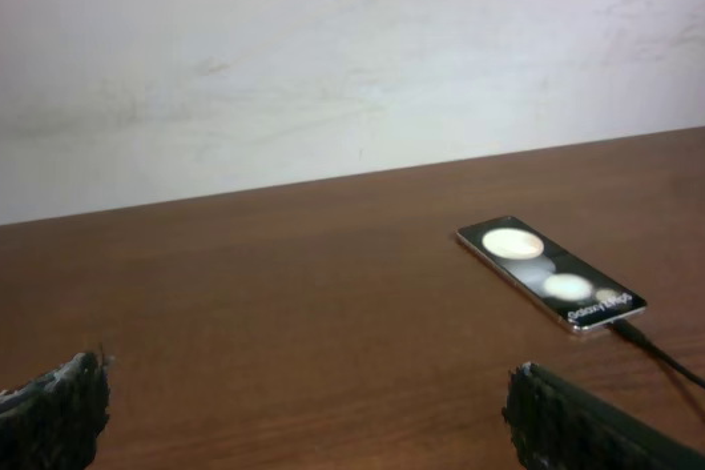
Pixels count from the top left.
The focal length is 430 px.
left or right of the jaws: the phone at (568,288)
Right
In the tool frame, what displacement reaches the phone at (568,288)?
21.4 centimetres right / 13.1 centimetres down / 23.5 centimetres forward
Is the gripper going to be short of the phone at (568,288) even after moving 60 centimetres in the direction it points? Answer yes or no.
No
